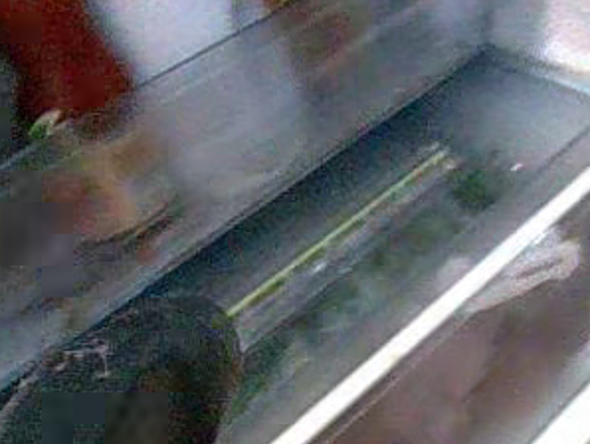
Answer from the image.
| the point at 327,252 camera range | 18in |
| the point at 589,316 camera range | 23in |
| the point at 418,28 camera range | 20in |
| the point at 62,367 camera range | 3in |
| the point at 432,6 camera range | 19in |
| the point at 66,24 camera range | 15in |
